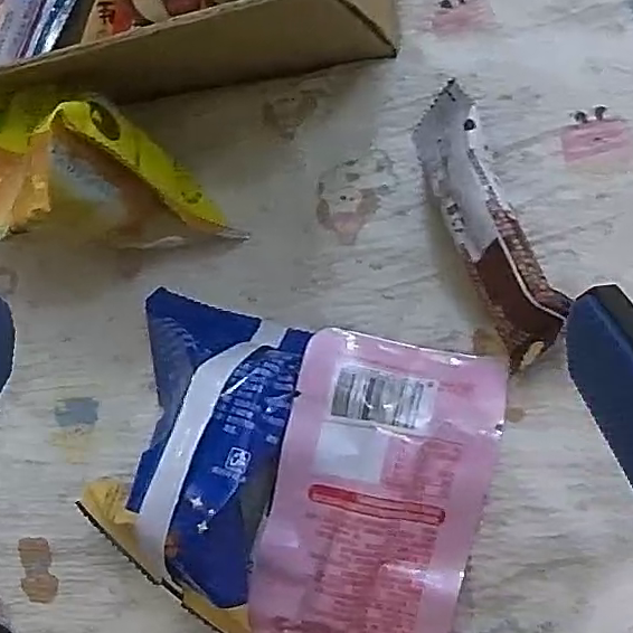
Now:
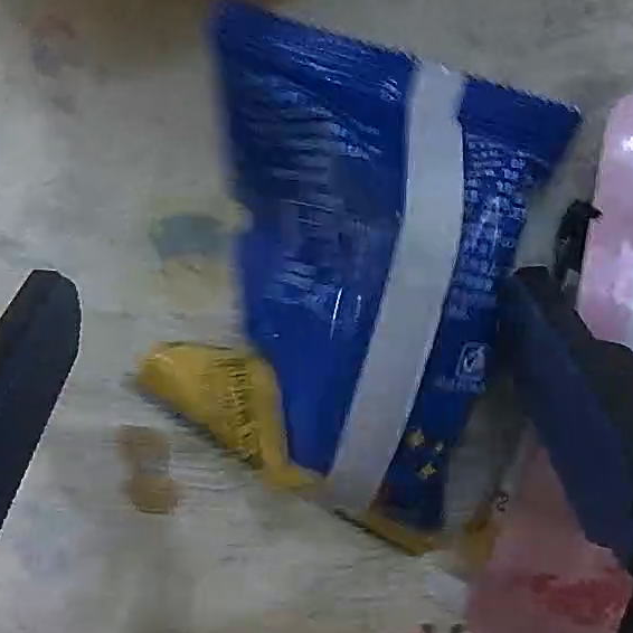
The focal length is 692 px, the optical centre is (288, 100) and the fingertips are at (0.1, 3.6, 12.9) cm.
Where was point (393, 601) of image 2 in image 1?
out of view
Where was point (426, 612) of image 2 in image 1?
out of view
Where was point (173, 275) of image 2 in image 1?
[69, 437]
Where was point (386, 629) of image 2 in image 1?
out of view
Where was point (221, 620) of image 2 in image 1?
out of view
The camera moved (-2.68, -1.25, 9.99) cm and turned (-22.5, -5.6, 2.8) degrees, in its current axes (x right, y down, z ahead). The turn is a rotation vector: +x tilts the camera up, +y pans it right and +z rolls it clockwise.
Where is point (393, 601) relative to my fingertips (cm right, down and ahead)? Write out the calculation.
Same point in image 1: out of view, so can't triangulate
Depth ≈ 12.4 cm
Right of the camera ≈ 2.3 cm
Down from the camera ≈ 11.2 cm
Offset = (right, down, depth) - fingertips = (2.3, 11.2, 12.4) - (0.1, 3.6, 12.9) = (2.2, 7.6, -0.5) cm
Is that point where the fingertips would close? no
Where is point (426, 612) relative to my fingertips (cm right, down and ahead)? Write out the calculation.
Same point in image 1: out of view, so can't triangulate
Depth ≈ 11.9 cm
Right of the camera ≈ 3.0 cm
Down from the camera ≈ 11.2 cm
Offset = (right, down, depth) - fingertips = (3.0, 11.2, 11.9) - (0.1, 3.6, 12.9) = (2.9, 7.6, -1.0) cm
Is that point where the fingertips would close? no
